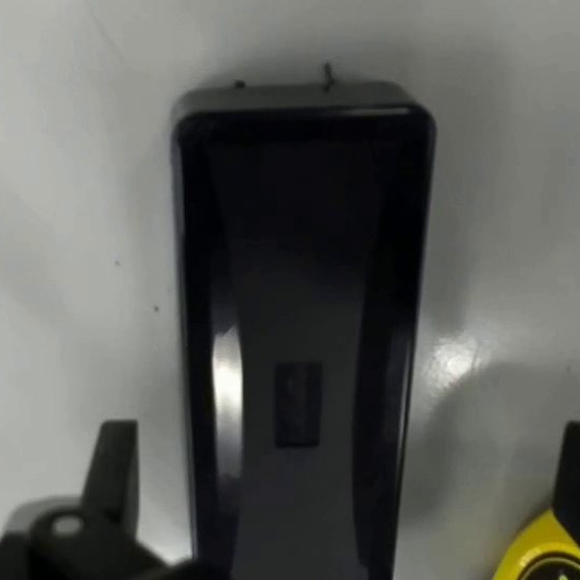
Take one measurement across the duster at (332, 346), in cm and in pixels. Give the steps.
True size ≈ 4.8 cm
Edges: (183, 346), (414, 346)
Size in the image = 414 − 183 = 231 px
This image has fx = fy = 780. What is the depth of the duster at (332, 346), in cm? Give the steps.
Distance = focal length × true size / size in the image = 780 × 4.8 / 231 = 16.2 cm
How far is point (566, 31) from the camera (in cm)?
15.6
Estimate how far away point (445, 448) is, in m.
0.20
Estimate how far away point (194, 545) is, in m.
0.19
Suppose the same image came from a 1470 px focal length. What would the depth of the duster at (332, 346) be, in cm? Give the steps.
Distance = focal length × true size / size in the image = 1470 × 4.8 / 231 = 30.5 cm
